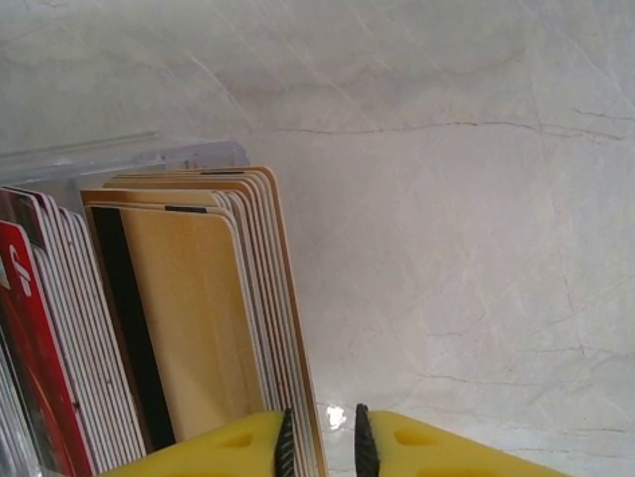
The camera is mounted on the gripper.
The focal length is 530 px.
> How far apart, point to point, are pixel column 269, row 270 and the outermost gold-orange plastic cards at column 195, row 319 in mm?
24 mm
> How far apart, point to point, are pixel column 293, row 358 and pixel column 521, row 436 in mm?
143 mm
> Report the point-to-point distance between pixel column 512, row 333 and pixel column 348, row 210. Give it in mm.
76 mm
